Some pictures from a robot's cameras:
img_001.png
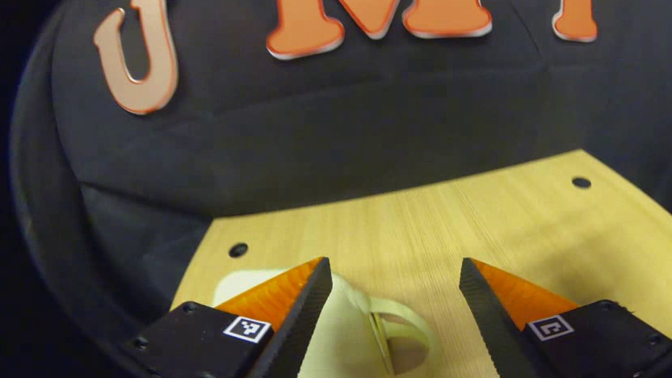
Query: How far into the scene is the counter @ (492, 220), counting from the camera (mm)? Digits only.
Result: 397
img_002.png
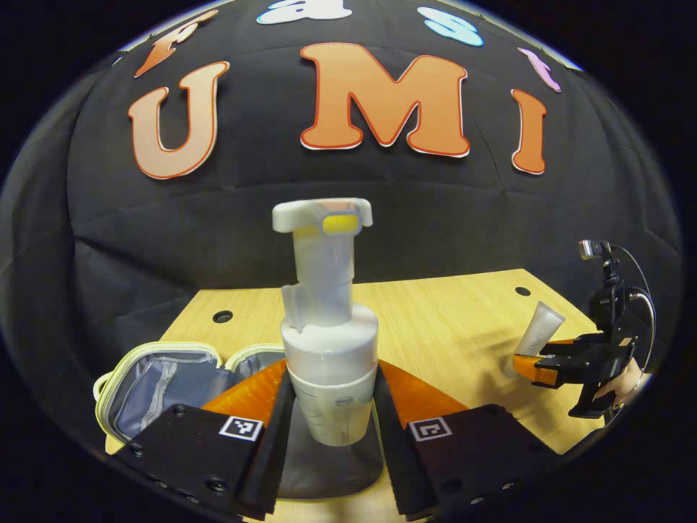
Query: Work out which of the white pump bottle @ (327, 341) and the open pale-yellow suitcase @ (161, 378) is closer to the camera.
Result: white pump bottle
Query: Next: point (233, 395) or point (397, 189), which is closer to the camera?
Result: point (233, 395)
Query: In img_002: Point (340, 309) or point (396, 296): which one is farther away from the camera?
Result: point (396, 296)
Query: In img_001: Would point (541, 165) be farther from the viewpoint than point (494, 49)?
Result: yes
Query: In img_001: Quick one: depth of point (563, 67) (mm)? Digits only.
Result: 304
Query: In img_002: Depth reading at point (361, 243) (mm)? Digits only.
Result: 580
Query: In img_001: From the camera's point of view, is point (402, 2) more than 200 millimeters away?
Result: yes
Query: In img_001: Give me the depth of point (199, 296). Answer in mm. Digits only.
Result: 486
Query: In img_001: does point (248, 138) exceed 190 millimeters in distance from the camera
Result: yes
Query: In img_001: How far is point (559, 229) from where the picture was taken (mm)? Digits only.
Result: 330
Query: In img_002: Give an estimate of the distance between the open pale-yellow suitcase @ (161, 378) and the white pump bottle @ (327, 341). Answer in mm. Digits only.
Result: 435
